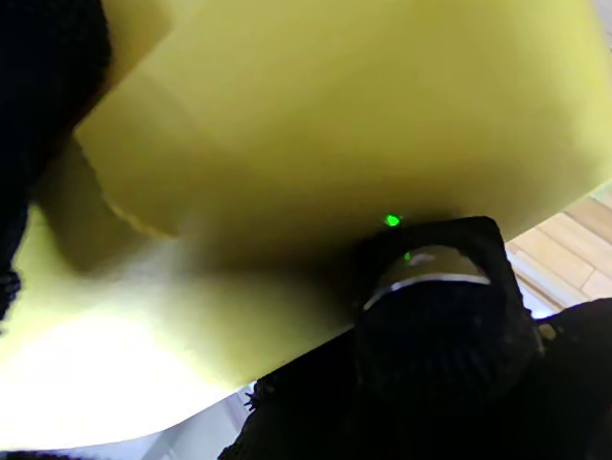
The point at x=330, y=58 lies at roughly 2.8 inches from the camera.
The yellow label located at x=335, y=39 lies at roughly 2.8 inches from the camera.
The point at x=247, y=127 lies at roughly 3.0 inches from the camera.
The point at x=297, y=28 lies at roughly 2.7 inches from the camera.
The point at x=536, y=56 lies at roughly 3.0 inches from the camera.
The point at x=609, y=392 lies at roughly 2.3 inches from the camera.
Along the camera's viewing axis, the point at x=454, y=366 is 2.5 inches out.
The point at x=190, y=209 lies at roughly 3.3 inches from the camera.
